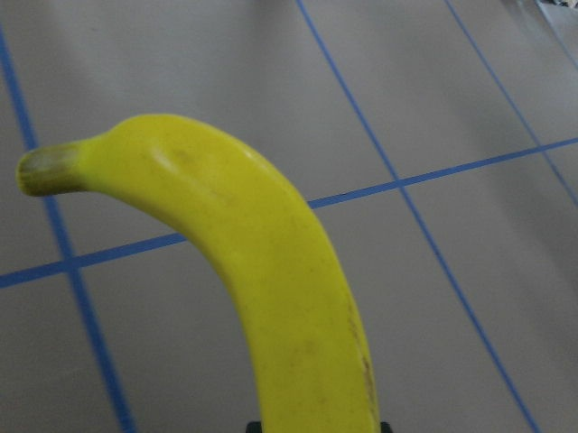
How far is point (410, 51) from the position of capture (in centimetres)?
68.2

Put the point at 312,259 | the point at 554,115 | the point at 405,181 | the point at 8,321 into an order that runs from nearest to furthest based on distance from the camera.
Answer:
the point at 312,259
the point at 8,321
the point at 405,181
the point at 554,115

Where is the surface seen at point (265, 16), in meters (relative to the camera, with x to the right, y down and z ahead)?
(-0.031, -0.276, 0.574)

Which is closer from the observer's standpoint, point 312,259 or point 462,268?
point 312,259

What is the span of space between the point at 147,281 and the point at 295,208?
0.282m

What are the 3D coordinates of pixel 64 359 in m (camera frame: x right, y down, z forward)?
(-0.169, 0.107, 0.316)

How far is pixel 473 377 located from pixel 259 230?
0.441 metres

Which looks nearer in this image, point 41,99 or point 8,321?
point 8,321

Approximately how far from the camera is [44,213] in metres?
0.354

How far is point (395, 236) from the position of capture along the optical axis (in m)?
0.500

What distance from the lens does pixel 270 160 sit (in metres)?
0.474

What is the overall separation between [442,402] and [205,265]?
0.280 m

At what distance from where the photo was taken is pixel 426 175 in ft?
1.874

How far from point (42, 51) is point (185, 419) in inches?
14.70

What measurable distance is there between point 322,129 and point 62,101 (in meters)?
0.288

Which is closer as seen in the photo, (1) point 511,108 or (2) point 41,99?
(2) point 41,99

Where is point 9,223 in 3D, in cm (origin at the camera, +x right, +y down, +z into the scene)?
(-22.7, 0.4, 33.9)

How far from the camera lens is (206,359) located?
35.6cm

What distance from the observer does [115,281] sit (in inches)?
13.93

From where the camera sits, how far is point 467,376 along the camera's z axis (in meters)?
0.457

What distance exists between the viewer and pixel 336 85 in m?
0.573

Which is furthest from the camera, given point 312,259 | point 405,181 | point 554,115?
point 554,115

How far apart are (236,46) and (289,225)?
471mm
